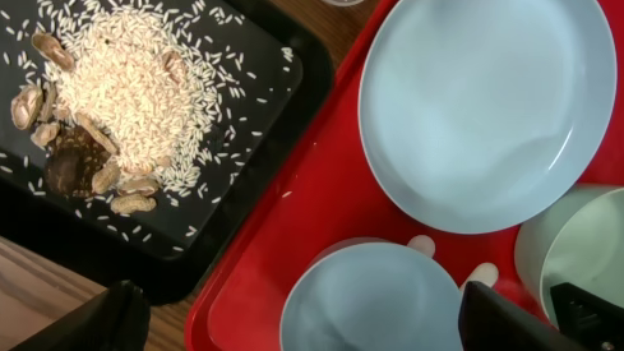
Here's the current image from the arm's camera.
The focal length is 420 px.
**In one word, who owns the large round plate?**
Unknown

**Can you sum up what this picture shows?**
A black tray with rice-like grains and peanut shells sits beside a red tray with pale blue and green dishes, with dark gripper jaws at the bottom edge.

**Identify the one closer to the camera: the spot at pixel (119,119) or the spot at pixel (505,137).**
spot at pixel (119,119)

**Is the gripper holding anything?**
It doesn't appear to be gripping anything, though a bowl is between its open jaws.

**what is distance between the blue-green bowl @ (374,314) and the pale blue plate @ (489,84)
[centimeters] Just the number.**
18.7

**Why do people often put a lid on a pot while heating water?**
A lid keeps heat in, so the water boils sooner.

